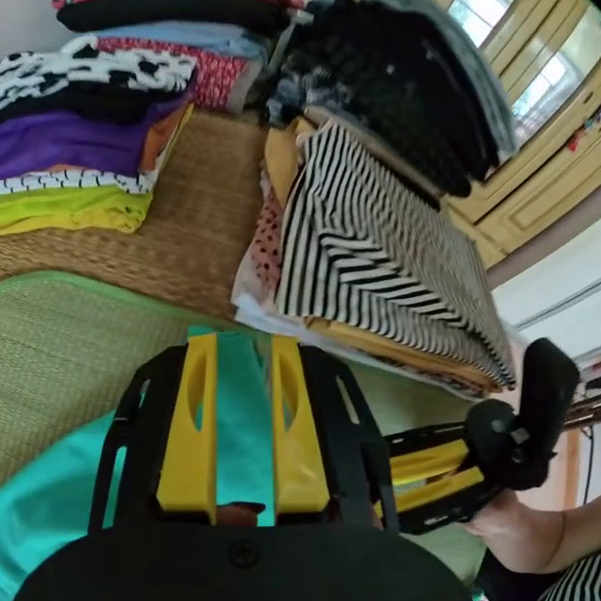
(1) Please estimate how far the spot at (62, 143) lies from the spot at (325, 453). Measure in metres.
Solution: 0.29
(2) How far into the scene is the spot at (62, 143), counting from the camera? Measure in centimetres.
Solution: 16
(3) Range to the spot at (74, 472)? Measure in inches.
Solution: 5
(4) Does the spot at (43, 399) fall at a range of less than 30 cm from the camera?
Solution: yes
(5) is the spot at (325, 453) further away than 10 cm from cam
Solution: no
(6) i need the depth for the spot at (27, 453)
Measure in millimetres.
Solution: 120
